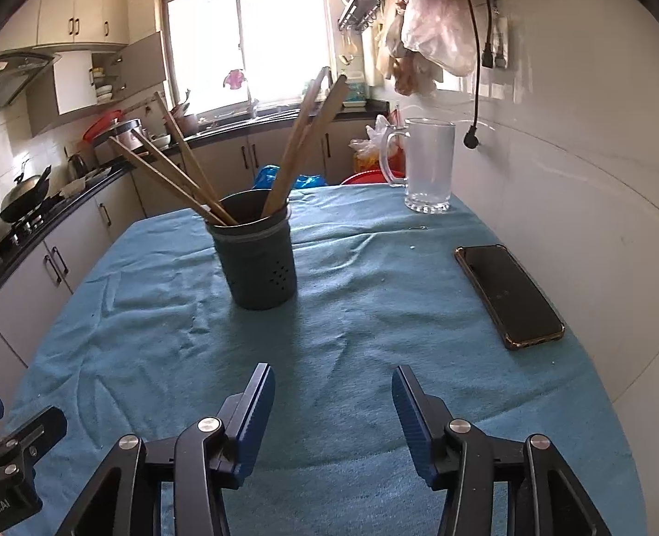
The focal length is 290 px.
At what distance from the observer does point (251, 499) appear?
13.4 cm

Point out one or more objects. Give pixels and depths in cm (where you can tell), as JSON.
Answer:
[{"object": "clear glass handled mug", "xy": [427, 163]}, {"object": "gold-edged case", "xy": [508, 295], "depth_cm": 26.0}, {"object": "long wooden chopsticks", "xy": [176, 171]}]

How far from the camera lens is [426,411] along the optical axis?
80 millimetres

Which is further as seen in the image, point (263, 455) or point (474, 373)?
point (474, 373)

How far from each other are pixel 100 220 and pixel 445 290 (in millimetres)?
1447

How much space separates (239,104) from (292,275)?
191.0cm

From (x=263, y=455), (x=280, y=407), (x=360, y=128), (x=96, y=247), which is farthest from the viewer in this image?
(x=360, y=128)

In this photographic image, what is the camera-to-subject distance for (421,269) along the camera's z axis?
1.052 feet

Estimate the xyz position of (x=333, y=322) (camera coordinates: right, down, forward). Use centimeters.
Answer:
(0.4, 5.1, 26.4)

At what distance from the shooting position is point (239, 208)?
28.2 cm

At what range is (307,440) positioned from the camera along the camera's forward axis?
17.1 cm

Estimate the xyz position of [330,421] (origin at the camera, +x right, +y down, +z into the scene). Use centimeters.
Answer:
(0.0, 11.0, 18.2)

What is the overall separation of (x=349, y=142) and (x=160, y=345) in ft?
4.332

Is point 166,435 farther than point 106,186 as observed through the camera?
No

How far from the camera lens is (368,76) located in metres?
1.371

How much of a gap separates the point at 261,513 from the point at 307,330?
165mm

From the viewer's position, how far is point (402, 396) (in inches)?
3.81

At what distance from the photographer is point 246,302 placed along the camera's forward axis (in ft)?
0.921
